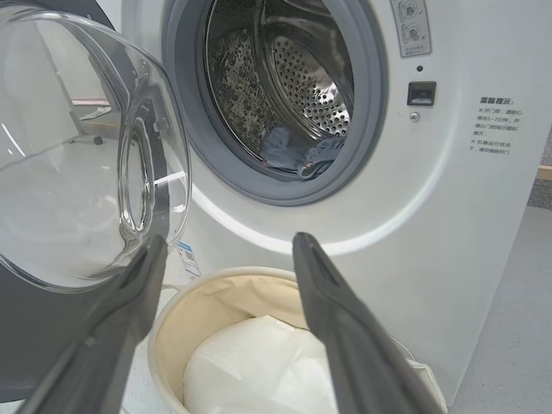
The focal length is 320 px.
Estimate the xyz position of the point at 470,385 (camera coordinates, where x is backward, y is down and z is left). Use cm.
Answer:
(-57.3, 29.3, -31.8)

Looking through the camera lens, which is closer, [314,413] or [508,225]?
[508,225]

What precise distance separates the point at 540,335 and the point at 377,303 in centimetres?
38.9

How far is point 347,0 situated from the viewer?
0.305 m

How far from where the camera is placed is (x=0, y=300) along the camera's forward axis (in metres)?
0.224

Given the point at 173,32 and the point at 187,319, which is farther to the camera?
the point at 187,319

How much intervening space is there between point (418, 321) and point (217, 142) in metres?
0.403

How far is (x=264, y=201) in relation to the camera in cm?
52.8

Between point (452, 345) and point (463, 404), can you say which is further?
point (463, 404)

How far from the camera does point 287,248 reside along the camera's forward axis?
0.531m

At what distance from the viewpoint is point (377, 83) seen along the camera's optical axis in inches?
13.07

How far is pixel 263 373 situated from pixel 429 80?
451mm

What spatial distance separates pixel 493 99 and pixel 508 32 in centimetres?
5.0

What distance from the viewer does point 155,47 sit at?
47.1cm

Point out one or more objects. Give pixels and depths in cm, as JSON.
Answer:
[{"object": "clothes", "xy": [296, 154], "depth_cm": 57.9}]

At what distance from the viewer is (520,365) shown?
596mm

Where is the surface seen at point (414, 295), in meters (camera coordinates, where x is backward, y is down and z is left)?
(-0.429, 0.110, -0.170)

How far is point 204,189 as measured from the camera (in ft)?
1.974
